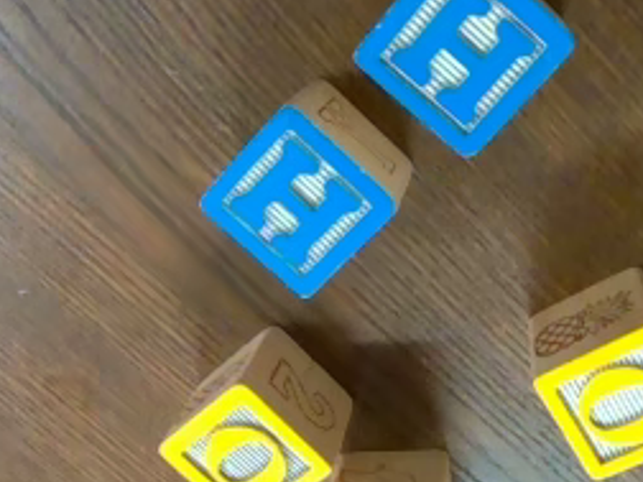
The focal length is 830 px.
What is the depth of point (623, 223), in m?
0.19
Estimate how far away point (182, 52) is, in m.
0.19
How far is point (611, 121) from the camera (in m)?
0.18
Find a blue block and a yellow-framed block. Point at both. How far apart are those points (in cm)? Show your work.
Blue block: pixel (292, 200), depth ≈ 16.6 cm
Yellow-framed block: pixel (611, 381), depth ≈ 17.5 cm
Difference across the image ≈ 7.6 cm
Depth difference = 17.5 - 16.6 = 0.9 cm
Total distance = √(difference across the image² + depth difference²) = √(7.6² + 0.9²) = 7.7 cm
